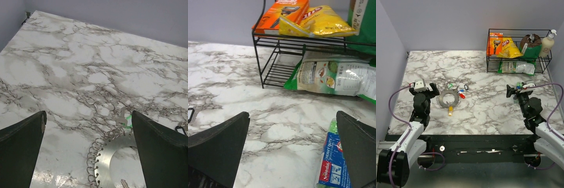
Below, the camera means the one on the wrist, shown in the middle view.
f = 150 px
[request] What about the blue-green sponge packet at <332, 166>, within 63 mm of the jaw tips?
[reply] No.
